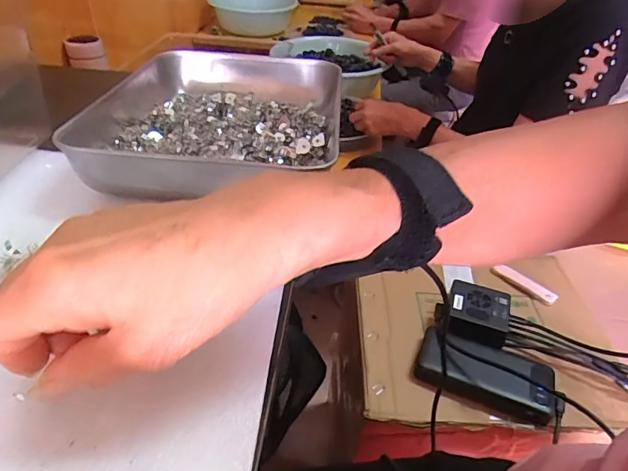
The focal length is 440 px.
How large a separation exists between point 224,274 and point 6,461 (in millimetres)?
126

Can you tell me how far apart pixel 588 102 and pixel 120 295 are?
76.5 centimetres

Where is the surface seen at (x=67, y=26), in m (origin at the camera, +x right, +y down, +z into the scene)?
(-0.510, -0.432, 0.919)

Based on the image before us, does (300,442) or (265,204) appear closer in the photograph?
(265,204)

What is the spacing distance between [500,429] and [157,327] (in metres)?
0.473

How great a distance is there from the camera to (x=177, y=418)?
205 millimetres

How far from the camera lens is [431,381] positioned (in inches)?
21.22

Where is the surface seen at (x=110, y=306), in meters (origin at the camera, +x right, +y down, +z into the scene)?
(-0.074, 0.026, 0.161)

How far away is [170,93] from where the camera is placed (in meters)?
0.485

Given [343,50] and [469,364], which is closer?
[469,364]

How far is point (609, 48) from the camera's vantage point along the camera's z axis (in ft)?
2.123

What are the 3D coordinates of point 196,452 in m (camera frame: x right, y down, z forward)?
(-0.052, 0.096, 0.196)

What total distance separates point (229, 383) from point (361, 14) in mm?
1689

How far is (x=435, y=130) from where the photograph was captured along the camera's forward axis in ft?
2.747

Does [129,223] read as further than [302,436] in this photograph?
No

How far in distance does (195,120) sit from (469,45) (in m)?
1.509

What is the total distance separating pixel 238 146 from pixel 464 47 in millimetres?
1493

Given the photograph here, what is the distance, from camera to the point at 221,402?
0.696 feet

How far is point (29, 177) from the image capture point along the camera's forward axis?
0.346 meters

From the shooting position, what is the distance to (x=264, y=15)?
146.1 cm

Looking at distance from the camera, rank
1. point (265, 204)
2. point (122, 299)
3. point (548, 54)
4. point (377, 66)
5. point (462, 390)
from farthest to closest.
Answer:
point (377, 66)
point (548, 54)
point (462, 390)
point (265, 204)
point (122, 299)

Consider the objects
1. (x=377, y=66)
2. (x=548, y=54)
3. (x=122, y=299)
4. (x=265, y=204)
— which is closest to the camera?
(x=122, y=299)

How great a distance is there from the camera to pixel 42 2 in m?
0.894
